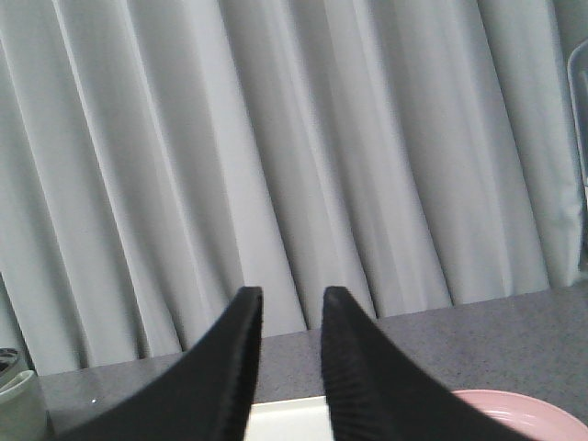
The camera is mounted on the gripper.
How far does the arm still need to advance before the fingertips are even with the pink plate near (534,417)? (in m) 0.217 metres
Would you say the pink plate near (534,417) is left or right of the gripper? Right
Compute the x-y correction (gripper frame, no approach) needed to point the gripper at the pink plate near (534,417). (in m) Right by 0.222 metres and down by 0.260 metres
